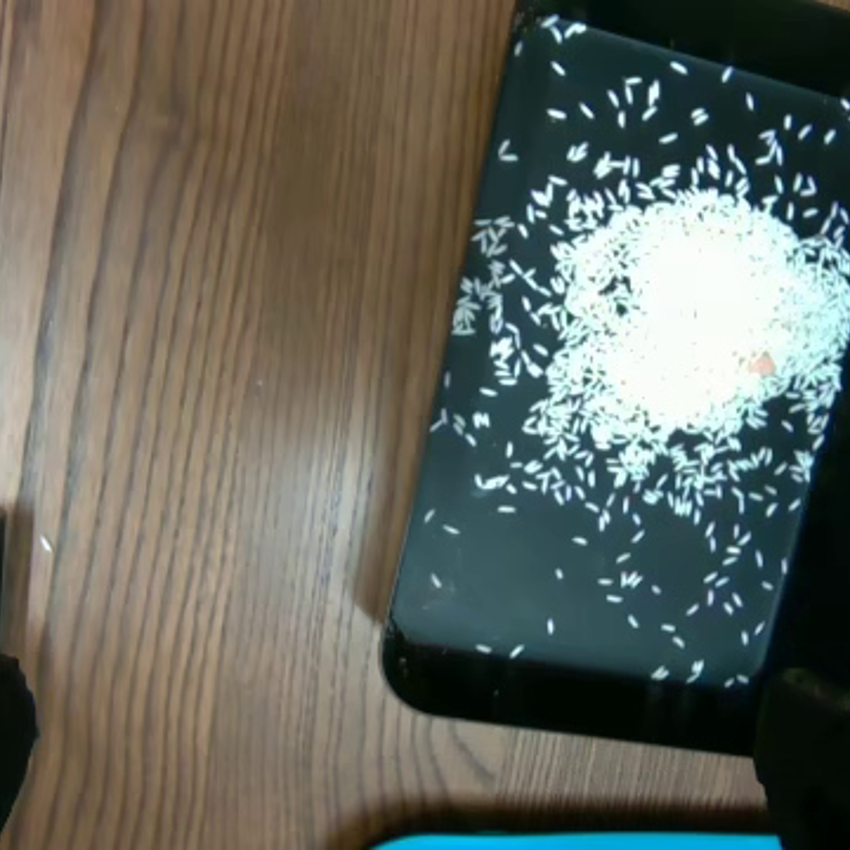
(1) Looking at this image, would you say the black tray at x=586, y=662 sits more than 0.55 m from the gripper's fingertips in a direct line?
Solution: no
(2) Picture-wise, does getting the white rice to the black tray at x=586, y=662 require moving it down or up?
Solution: down
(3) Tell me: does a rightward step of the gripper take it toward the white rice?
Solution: yes
